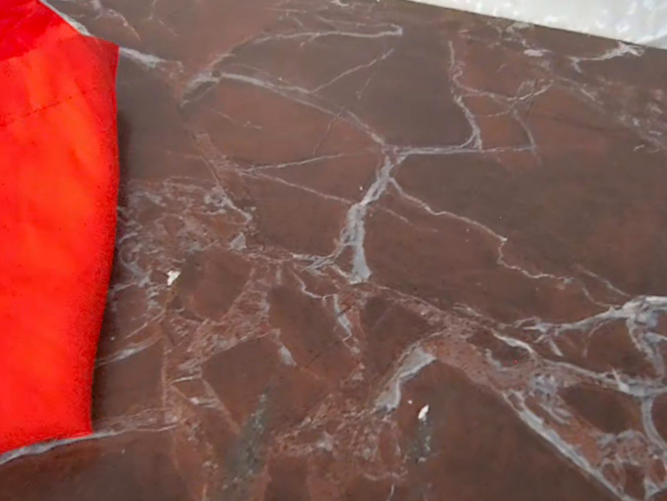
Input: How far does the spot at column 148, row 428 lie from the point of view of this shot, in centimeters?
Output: approx. 18.1 cm
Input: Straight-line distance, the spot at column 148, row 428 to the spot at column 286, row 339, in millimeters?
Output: approx. 53 mm
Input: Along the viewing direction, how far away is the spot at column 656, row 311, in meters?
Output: approx. 0.238 m
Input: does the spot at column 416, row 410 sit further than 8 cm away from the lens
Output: yes
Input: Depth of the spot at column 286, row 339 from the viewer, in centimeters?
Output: approx. 20.8 cm
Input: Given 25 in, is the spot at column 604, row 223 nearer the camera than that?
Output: yes
